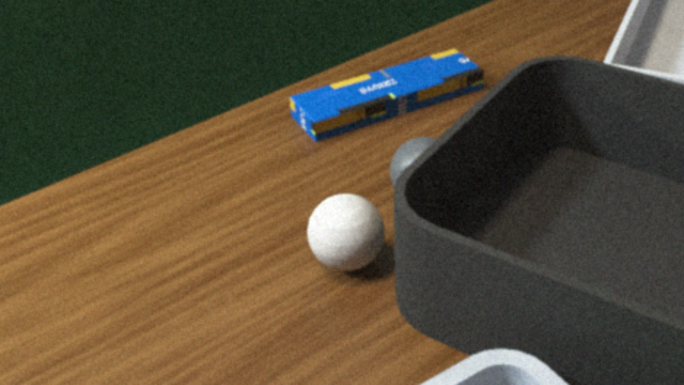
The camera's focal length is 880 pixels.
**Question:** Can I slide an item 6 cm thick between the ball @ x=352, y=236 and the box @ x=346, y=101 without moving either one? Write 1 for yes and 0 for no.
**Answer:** 1

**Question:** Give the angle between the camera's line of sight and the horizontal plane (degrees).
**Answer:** 37°

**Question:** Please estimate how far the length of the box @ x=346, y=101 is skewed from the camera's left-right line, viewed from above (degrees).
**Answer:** 27°

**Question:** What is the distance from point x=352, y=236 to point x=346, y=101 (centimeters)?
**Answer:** 16 cm

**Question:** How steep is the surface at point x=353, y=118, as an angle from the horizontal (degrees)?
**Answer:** 89°

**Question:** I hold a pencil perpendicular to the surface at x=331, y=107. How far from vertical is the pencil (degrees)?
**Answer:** 1°

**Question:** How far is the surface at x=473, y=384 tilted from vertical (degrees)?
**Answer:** 0°

